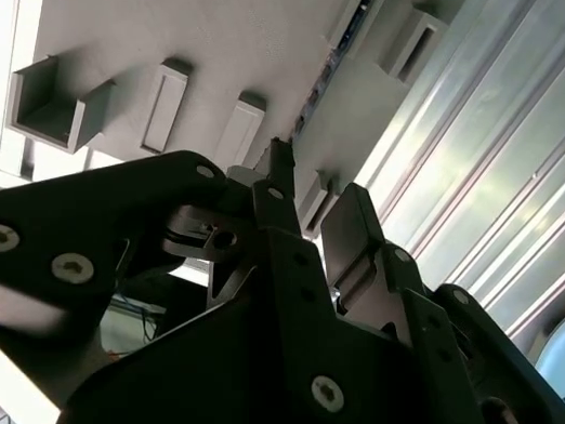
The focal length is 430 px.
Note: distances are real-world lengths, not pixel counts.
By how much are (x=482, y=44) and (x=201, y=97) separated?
0.165 meters

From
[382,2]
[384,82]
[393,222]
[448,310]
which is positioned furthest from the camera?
[393,222]

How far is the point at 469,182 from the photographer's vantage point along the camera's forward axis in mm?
289

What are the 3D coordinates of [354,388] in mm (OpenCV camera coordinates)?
(12, 29, 70)

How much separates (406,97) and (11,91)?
0.220 metres

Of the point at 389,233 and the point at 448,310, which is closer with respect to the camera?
the point at 448,310

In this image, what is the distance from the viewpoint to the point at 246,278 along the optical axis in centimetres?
9.6

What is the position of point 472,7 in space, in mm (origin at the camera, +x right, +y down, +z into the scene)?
(104, -113, 234)

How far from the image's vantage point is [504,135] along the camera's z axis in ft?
0.890

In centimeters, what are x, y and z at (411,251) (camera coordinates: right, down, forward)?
(9.6, 2.9, 31.9)

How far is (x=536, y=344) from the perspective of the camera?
342mm

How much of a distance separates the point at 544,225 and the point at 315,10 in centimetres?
22.0

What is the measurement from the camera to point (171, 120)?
257mm

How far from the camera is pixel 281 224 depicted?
0.349 feet

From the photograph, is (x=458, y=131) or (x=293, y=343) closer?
(x=293, y=343)

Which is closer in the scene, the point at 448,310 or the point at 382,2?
the point at 448,310

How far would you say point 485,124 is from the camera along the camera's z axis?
0.879ft

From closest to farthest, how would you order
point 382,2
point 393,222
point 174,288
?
point 382,2 → point 393,222 → point 174,288

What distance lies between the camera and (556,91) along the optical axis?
0.840 ft

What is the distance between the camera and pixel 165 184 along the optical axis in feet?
0.329

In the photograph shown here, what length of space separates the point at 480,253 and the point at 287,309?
0.925ft

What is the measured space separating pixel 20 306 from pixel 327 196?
22.2cm
